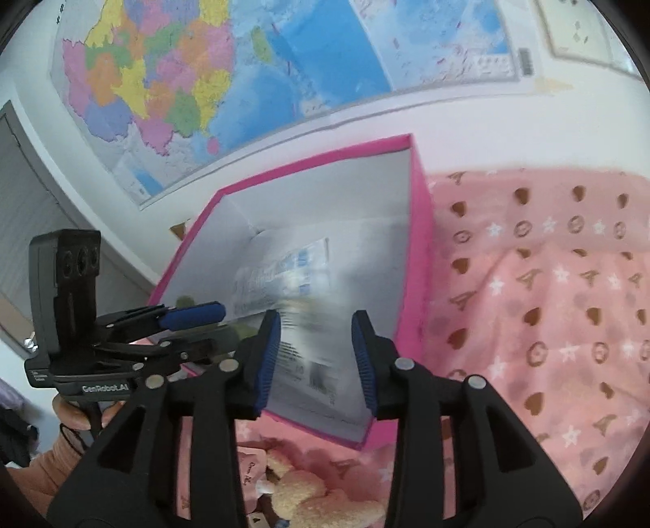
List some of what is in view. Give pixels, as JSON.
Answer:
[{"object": "blanket", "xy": [549, 305]}, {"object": "beige plush toy", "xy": [309, 496]}]

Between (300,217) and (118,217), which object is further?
(118,217)

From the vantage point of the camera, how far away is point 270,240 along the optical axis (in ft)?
1.249

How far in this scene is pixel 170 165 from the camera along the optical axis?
0.407 meters

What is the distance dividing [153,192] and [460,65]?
65.8 centimetres

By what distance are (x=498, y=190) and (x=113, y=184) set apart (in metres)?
0.929

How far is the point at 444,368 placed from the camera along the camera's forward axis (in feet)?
0.560

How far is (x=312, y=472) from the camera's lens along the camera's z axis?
0.158m

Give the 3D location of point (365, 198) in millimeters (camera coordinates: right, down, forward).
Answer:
(55, -67, 282)

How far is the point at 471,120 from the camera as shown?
0.607 feet

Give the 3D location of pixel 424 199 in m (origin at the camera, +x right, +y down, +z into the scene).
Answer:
(0.092, -0.050, 0.198)

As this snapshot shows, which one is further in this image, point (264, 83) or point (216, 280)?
point (216, 280)

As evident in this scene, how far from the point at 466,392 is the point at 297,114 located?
28.9 cm

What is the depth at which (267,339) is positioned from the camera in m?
0.092

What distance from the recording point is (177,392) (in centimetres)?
6.3

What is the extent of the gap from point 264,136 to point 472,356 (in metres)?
0.333

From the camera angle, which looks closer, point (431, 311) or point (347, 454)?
point (347, 454)

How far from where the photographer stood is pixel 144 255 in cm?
106.0
